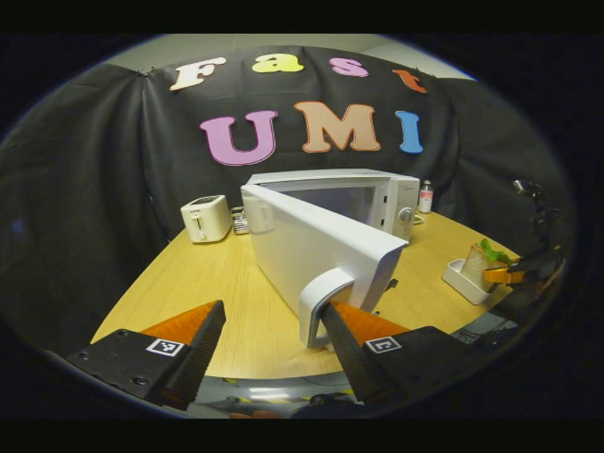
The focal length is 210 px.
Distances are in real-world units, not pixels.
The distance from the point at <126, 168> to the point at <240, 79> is 62.5 cm.
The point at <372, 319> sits 10.7 cm from the camera.
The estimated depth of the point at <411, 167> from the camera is 85.1 cm.
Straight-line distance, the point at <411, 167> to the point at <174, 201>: 112.5 cm.
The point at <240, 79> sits 58.4 cm from the camera.
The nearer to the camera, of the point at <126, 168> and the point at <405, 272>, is the point at <405, 272>.
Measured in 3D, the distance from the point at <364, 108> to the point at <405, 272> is 75.1 cm.
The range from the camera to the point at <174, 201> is 75.2 cm.
